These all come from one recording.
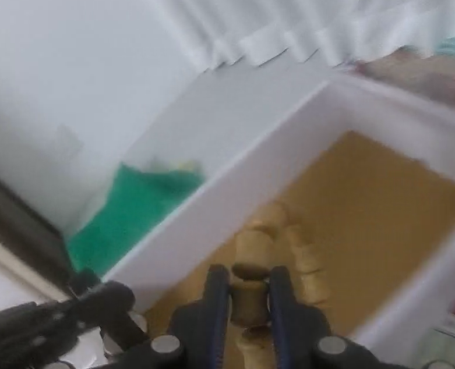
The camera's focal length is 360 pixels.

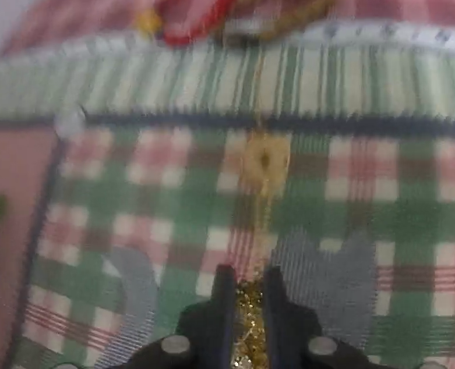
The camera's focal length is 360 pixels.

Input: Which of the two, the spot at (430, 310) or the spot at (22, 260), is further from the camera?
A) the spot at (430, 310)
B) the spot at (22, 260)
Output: B
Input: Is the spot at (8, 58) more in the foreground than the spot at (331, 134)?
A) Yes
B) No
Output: B
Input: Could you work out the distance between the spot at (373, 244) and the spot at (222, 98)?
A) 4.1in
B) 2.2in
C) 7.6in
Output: A
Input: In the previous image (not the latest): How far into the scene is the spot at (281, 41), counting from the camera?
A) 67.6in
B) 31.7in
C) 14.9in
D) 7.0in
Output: B
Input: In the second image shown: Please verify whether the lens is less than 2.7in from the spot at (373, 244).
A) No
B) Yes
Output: A
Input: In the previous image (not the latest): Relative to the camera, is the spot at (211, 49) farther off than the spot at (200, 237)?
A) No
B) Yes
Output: B
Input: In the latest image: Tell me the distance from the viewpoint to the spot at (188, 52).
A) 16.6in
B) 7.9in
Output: B
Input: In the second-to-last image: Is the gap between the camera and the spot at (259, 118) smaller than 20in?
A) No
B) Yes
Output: A
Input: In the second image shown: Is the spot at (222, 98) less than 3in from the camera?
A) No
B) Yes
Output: A
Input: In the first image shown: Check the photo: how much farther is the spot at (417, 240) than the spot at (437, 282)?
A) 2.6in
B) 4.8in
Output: B
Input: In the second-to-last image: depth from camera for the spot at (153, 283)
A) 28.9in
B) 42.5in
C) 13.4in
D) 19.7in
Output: D
